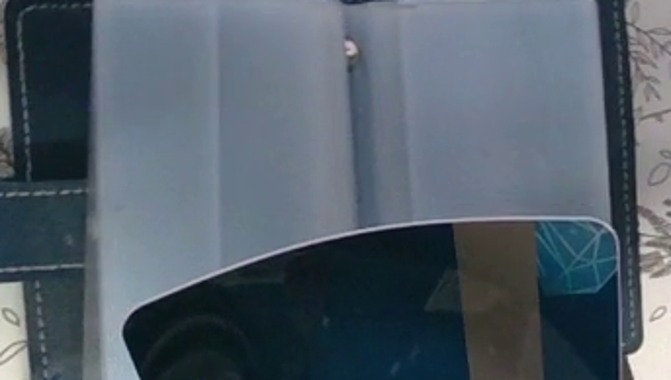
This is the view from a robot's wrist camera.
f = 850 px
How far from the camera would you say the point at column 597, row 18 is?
About 0.226 meters.
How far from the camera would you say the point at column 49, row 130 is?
About 0.196 meters.
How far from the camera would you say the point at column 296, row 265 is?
About 0.096 meters.
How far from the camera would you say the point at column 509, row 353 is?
About 0.098 meters.
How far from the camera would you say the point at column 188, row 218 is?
About 0.189 meters.
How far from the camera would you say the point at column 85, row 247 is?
About 0.184 meters.
